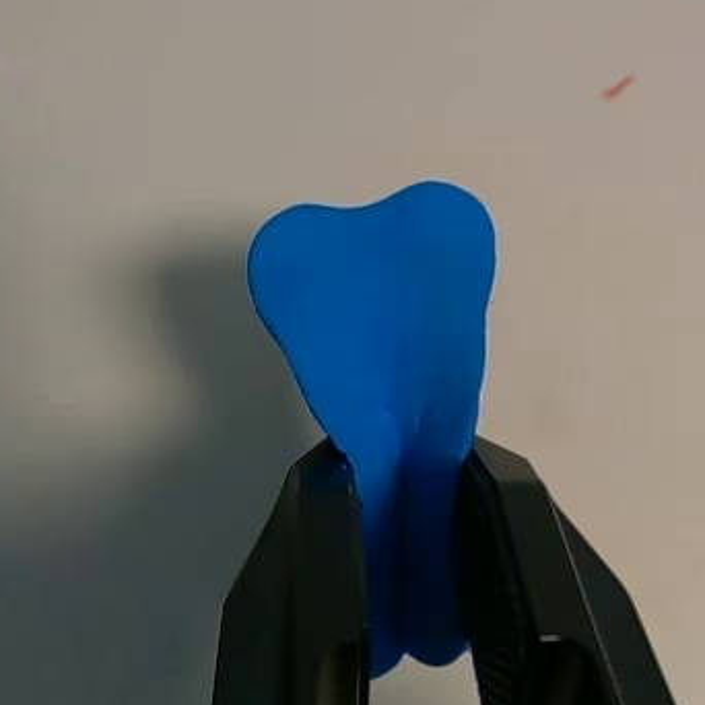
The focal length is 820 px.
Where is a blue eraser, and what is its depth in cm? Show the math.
Position in the image: (374, 293)
Opposite edges: (362, 206), (446, 662)
Apparent size = sqrt((446 - 362)^2 + (662 - 206)^2) = 464 px
Physical size: about 7.2 cm
Depth = focal length * physical size / apparent size = 820 * 7.2 / 464 = 12.7 cm
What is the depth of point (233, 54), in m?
0.195
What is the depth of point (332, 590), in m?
0.089
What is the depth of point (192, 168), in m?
0.189
